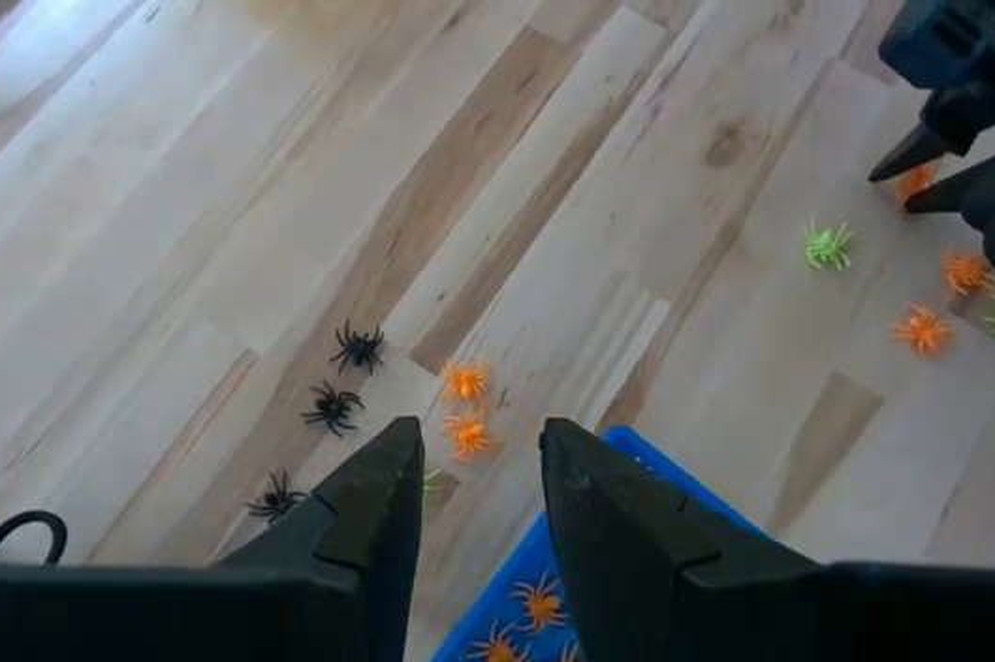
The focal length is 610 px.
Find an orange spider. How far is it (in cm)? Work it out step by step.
Location: (924, 330)
Endpoints: (907, 319), (942, 347)
Apparent size = sqrt((942 - 907)**2 + (347 - 319)**2) = 45 px
Physical size ~ 2.5 cm
Distance from the camera = focal length * physical size / apparent size = 610 * 2.5 / 45 = 33.9 cm
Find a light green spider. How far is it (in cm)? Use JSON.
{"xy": [828, 241], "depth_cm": 36.0}
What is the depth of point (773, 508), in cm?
32.5
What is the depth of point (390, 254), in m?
0.363
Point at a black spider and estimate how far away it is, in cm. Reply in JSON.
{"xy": [335, 403], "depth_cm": 34.1}
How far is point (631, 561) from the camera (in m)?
0.070
